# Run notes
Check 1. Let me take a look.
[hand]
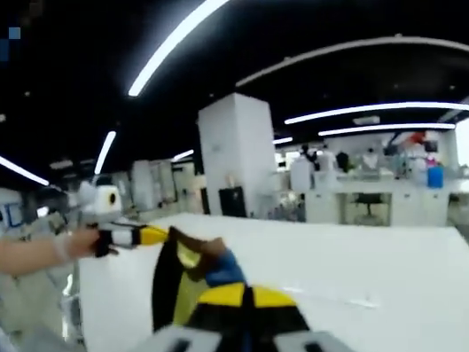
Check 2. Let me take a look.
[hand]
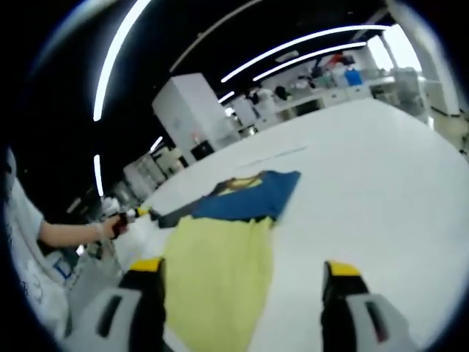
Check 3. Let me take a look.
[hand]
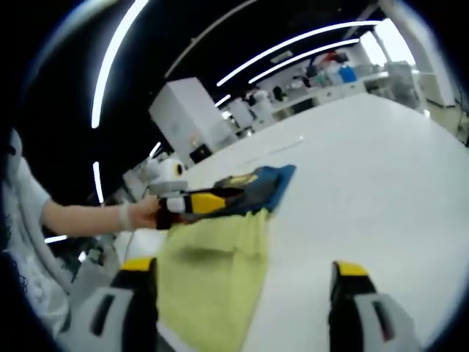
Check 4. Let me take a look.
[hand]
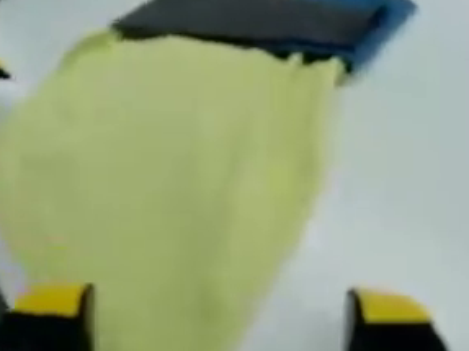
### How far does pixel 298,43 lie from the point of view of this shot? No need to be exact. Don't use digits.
twenty-six centimetres

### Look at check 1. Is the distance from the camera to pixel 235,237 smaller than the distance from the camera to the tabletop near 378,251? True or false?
false

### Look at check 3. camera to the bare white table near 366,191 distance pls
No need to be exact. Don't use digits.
seventeen centimetres

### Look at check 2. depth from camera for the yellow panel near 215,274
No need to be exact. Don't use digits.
twenty-two centimetres

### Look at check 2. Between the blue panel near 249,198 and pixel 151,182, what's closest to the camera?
the blue panel near 249,198

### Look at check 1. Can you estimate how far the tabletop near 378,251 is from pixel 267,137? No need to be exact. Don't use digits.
three hundred seventeen centimetres

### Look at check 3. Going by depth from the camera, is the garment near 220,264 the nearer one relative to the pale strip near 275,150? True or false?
true

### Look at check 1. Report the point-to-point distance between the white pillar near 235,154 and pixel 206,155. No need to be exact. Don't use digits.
seventy-five centimetres

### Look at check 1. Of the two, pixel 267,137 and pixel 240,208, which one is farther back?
pixel 267,137

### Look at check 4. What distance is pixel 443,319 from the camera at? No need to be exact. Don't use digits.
twelve centimetres

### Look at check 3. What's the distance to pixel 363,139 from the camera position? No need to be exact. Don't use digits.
twenty-seven centimetres

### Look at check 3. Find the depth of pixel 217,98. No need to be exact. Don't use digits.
five hundred one centimetres

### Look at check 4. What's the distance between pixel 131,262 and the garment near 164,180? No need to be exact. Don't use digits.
six centimetres

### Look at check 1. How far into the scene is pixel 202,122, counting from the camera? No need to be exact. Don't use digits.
three hundred fifty-eight centimetres

